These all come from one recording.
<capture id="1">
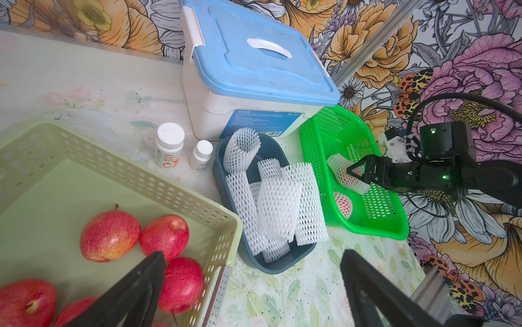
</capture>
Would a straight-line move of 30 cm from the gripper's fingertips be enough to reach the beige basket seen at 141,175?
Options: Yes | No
Yes
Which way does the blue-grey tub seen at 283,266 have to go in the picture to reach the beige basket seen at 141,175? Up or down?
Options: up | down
up
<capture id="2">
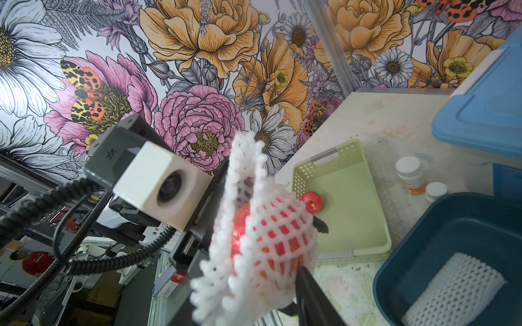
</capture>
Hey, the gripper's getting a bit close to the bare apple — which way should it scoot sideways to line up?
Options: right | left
right
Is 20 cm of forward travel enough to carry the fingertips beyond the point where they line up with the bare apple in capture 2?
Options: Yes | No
No
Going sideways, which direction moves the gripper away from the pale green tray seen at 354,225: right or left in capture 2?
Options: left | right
left
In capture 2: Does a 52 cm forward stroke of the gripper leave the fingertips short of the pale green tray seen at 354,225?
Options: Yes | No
No
